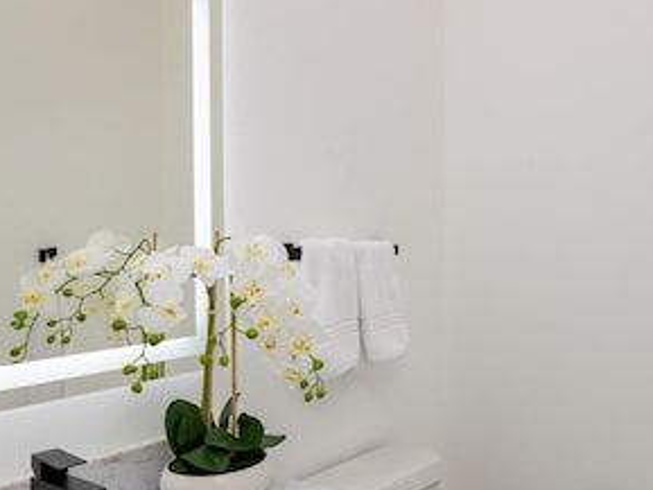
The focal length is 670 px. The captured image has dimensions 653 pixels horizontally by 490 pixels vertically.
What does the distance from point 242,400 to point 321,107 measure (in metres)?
0.68

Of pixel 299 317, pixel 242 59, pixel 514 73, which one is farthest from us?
pixel 514 73

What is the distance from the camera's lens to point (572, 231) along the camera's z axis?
1.68m

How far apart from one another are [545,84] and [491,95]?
0.56 ft

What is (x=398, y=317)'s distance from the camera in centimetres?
166

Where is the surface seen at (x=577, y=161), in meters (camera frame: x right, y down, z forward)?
(0.66, -0.22, 1.66)

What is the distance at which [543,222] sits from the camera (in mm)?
1737

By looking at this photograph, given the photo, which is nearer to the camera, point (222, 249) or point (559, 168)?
point (222, 249)

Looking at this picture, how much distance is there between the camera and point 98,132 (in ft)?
4.32

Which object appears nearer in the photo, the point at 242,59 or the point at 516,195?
the point at 242,59

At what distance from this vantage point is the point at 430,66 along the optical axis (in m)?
1.91

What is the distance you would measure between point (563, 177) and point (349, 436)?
2.82ft

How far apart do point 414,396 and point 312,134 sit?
2.54ft

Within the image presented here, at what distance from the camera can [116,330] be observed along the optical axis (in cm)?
118

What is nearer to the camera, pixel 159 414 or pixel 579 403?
pixel 159 414

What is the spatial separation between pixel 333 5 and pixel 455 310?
899 mm

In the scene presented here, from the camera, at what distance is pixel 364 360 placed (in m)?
1.65

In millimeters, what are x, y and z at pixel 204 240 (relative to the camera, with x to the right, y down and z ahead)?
(-218, -8, 1383)

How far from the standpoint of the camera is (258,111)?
148 cm

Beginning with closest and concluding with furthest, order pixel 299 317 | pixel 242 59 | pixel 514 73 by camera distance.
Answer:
1. pixel 299 317
2. pixel 242 59
3. pixel 514 73

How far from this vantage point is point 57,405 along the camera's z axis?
1219 mm

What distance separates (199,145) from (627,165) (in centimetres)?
100

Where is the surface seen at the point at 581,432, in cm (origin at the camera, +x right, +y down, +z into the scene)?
(67, 50, 166)
